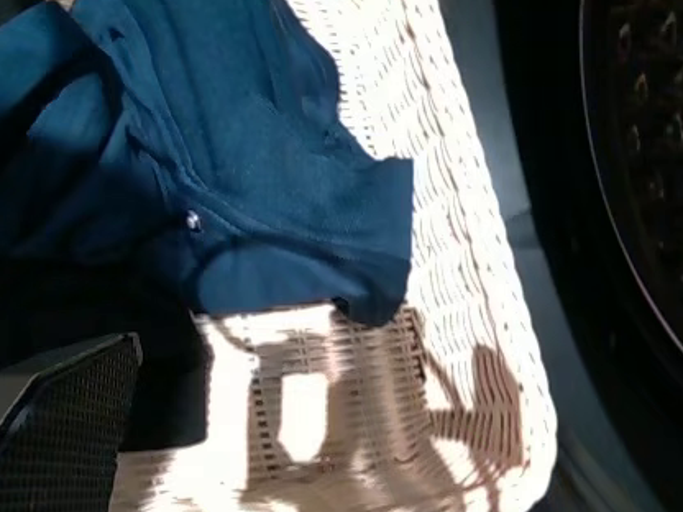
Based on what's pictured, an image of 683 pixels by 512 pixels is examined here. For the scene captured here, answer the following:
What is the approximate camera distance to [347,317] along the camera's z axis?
1.086ft

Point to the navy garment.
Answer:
(166, 164)

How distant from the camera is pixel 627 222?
0.330m

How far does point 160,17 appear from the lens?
27.7 centimetres

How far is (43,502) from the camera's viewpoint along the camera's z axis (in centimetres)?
7.4

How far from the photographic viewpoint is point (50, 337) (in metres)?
0.267

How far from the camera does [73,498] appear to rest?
8.1 centimetres

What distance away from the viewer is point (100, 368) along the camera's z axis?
92mm
